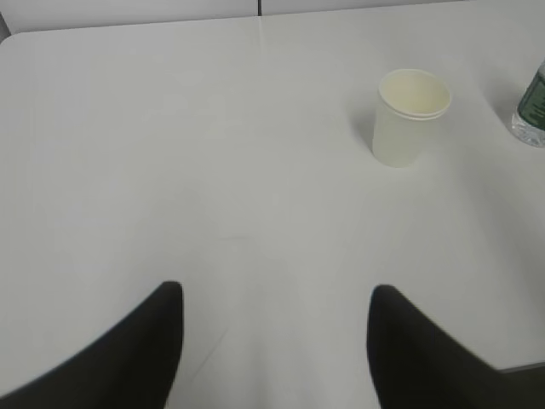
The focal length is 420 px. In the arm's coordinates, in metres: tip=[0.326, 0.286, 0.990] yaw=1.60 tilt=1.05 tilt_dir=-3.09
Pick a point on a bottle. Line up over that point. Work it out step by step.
Bottle: at (533, 106)
Spot straight below the gripper: below the picture
Error right in the picture ≈ 0.250 m
Error up in the picture ≈ 0.284 m
Picture right, in the arm's axes = (cos(yaw), sin(yaw)) = (cos(1.60), sin(1.60)) = (-0.029, 1.000)
Picture up, in the arm's axes = (-sin(yaw), cos(yaw)) = (-1.000, -0.029)
Move = error right × picture right + error up × picture up = 0.250 × (-0.029, 1.000) + 0.284 × (-1.000, -0.029) = (-0.291, 0.242) m
Goal = tip + move = (0.326, 0.286) + (-0.291, 0.242) = (0.035, 0.528) m
Length of the move = √((-0.291)² + 0.242²) = 0.378 m
Lined up already (within 0.02 m)? 0.378 ≥ 0.02, so no
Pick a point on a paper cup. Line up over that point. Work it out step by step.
Paper cup: at (405, 117)
Spot straight below the gripper: below the picture
Error right in the picture ≈ 0.113 m
Error up in the picture ≈ 0.248 m
Picture right, in the arm's axes = (cos(yaw), sin(yaw)) = (cos(1.60), sin(1.60)) = (-0.029, 1.000)
Picture up, in the arm's axes = (-sin(yaw), cos(yaw)) = (-1.000, -0.029)
Move = error right × picture right + error up × picture up = 0.113 × (-0.029, 1.000) + 0.248 × (-1.000, -0.029) = (-0.251, 0.106) m
Goal = tip + move = (0.326, 0.286) + (-0.251, 0.106) = (0.075, 0.392) m
Length of the move = √((-0.251)² + 0.106²) = 0.272 m
Lined up already (within 0.02 m)? 0.272 ≥ 0.02, so no
